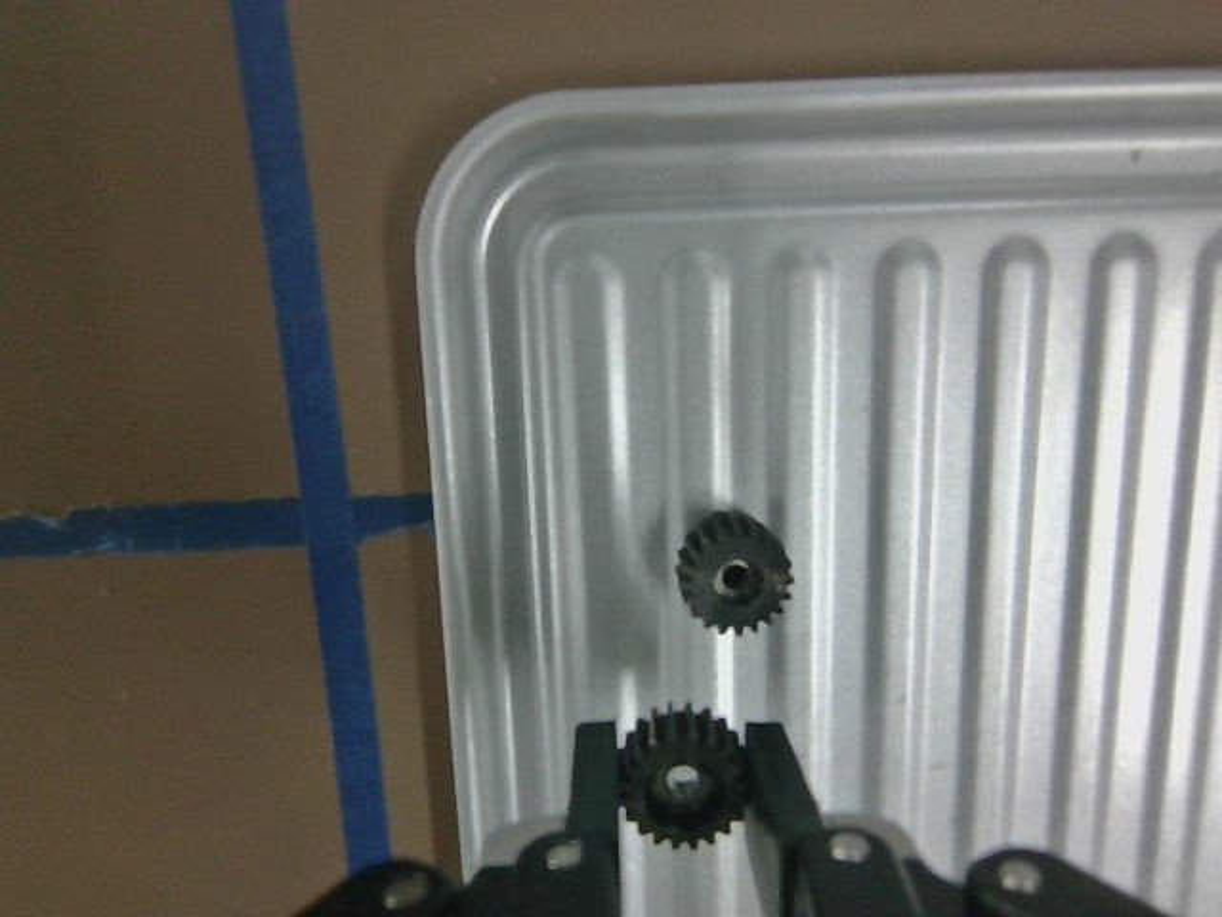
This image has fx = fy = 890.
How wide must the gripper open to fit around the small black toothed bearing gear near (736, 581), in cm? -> 2.2 cm
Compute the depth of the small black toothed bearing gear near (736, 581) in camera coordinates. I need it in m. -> 0.172 m
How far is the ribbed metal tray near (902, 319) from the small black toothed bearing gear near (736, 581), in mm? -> 59 mm
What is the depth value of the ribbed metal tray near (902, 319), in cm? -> 16.9 cm
